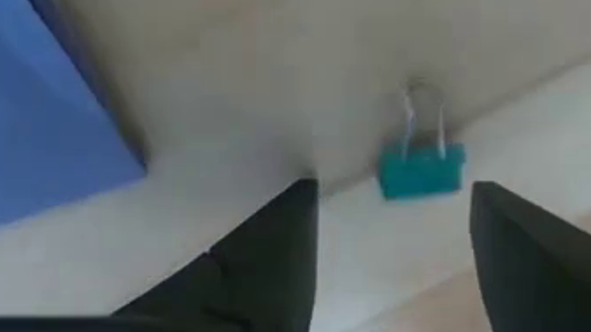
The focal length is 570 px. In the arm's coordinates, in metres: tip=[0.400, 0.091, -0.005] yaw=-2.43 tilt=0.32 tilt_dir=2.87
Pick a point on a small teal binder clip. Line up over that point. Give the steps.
Small teal binder clip: at (420, 171)
Spot straight below the gripper: (395, 196)
Offset right in the picture ≈ 0.004 m
Offset up in the picture ≈ 0.006 m
Picture right, in the arm's axes = (cos(yaw), sin(yaw)) = (cos(-2.43), sin(-2.43)) = (-0.757, -0.653)
Picture up, in the arm's axes = (-sin(yaw), cos(yaw)) = (0.653, -0.757)
Move = offset right × picture right + offset up × picture up = 0.004 × (-0.757, -0.653) + 0.006 × (0.653, -0.757) = (0.001, -0.007) m
Goal = tip + move = (0.400, 0.091) + (0.001, -0.007) = (0.401, 0.084) m
Length of the move = √(0.001² + (-0.007)²) = 0.007 m
Lined up already (within 0.02 m)? 0.007 < 0.02, so yes
